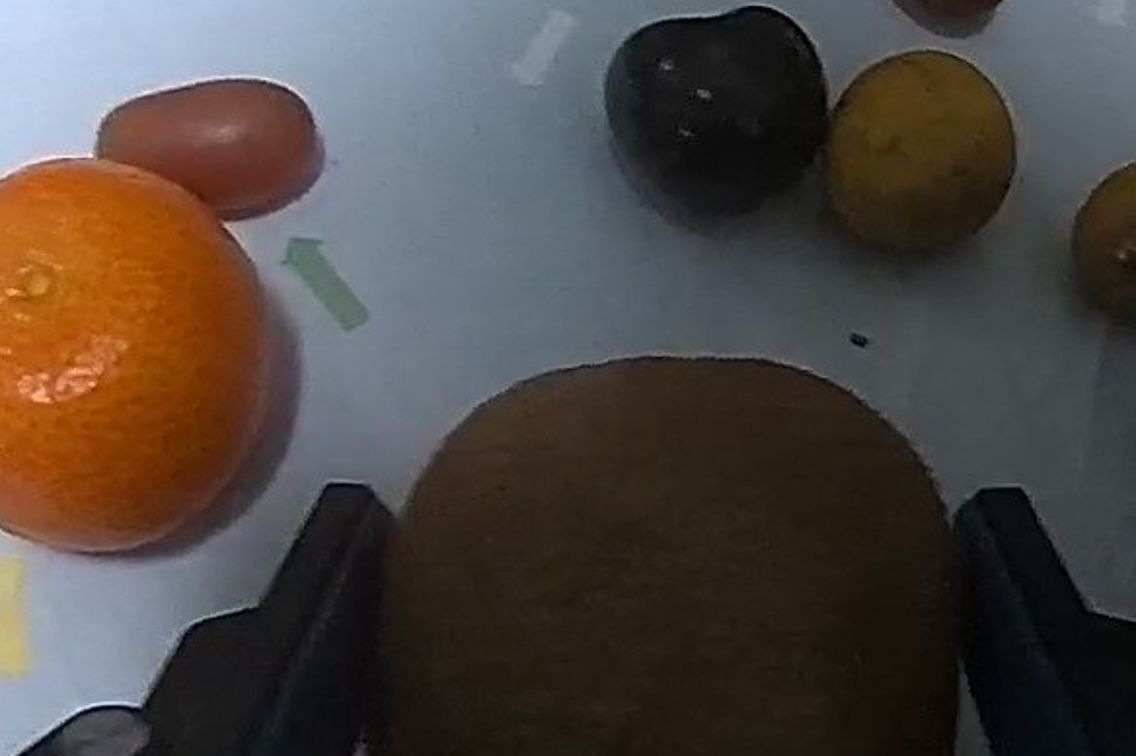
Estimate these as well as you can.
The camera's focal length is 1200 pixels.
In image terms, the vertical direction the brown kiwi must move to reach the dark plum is up.
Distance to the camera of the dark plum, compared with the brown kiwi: farther.
